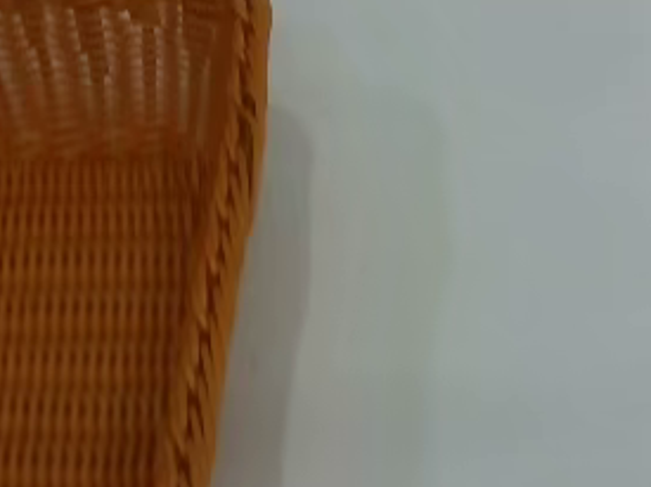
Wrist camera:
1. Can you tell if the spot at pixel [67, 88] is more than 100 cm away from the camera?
no
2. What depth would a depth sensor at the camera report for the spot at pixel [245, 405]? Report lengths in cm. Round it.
Estimated at 56 cm.
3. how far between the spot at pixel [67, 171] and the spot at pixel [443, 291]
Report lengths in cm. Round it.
Just about 18 cm.
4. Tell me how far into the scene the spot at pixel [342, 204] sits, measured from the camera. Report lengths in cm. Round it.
Close to 62 cm.
